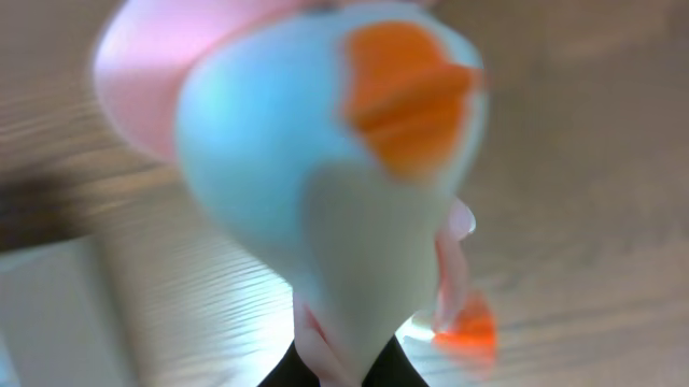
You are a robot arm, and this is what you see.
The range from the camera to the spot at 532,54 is 28.1 cm.
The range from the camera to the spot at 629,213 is 30.3 cm.
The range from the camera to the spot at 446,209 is 29.6 cm.
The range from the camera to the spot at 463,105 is 28.3 cm.
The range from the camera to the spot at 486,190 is 29.9 cm.
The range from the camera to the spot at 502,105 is 28.7 cm.
